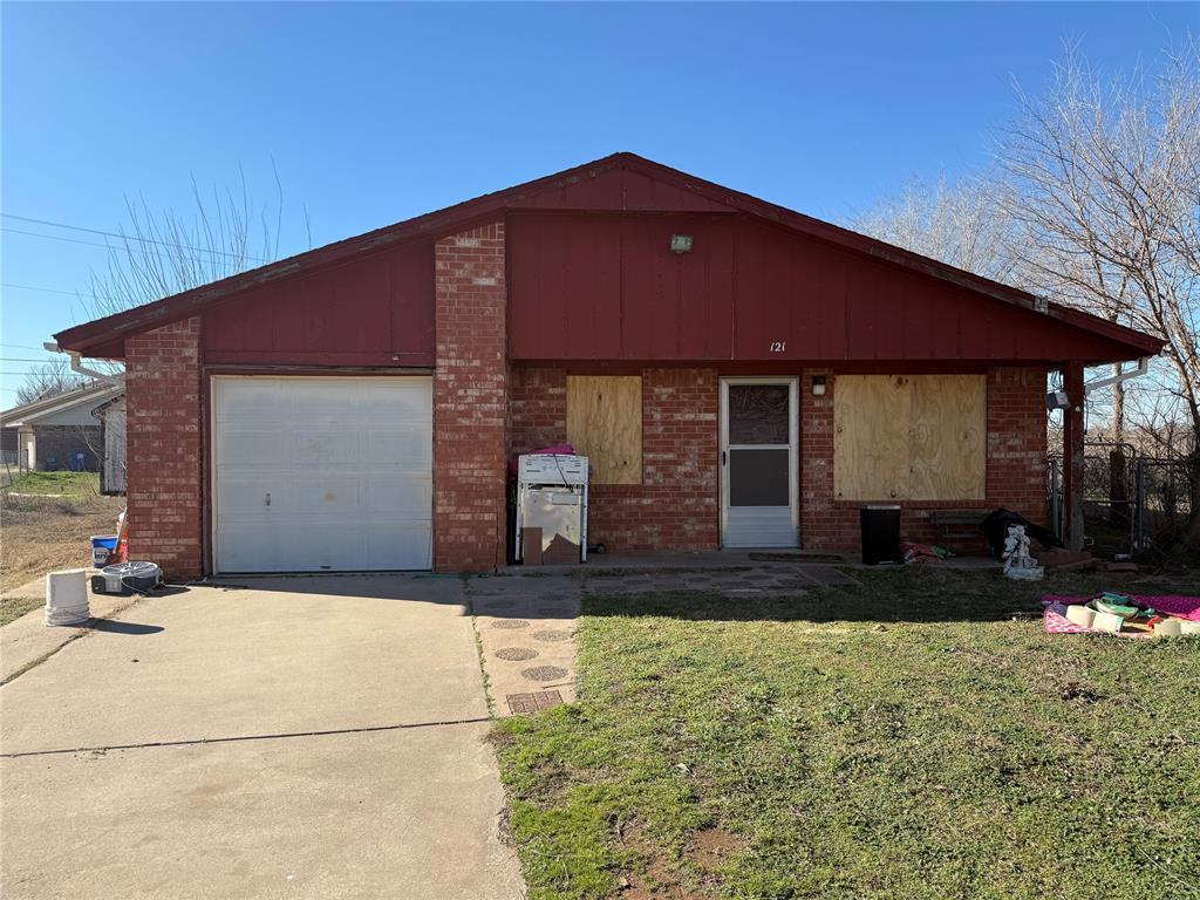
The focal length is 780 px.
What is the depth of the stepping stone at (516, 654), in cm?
597.3
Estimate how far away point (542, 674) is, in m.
5.461
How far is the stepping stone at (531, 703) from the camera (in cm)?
489.1
